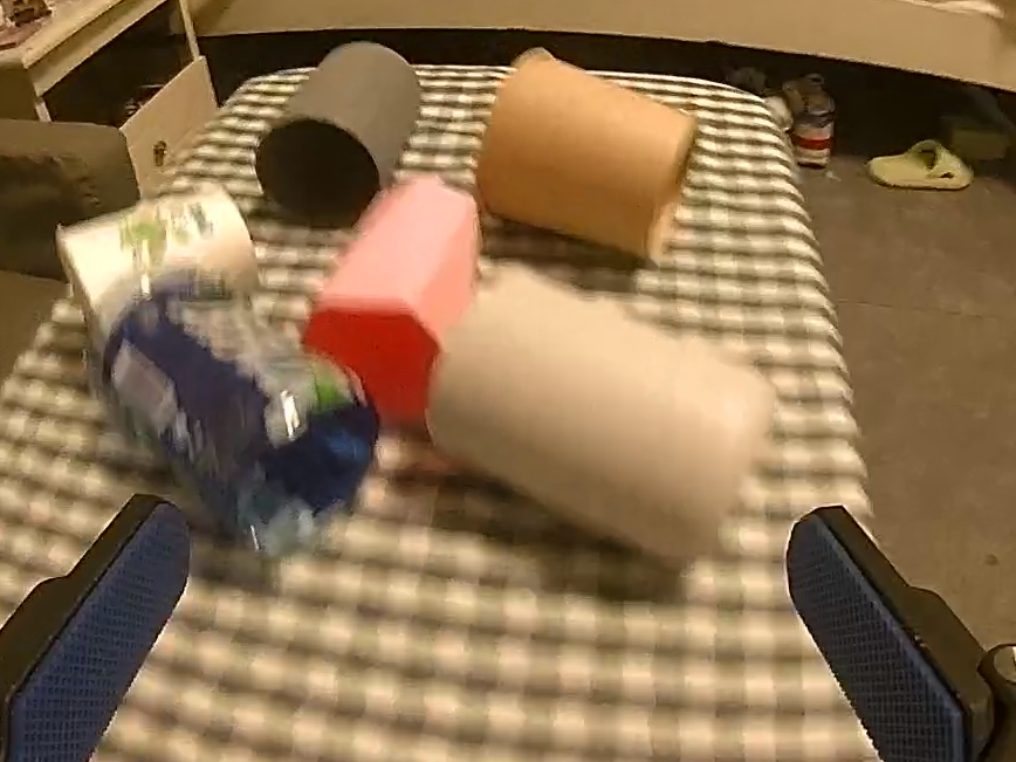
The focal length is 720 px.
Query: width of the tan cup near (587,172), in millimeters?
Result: about 90 mm
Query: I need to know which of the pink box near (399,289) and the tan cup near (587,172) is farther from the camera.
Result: the tan cup
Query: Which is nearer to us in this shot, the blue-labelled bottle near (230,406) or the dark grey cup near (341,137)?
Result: the blue-labelled bottle
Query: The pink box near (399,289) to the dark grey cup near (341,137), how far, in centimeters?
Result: about 14.0 cm
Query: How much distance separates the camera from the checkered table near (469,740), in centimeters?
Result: about 19.1 cm
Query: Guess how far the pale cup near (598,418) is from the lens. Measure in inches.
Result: about 8.3 in
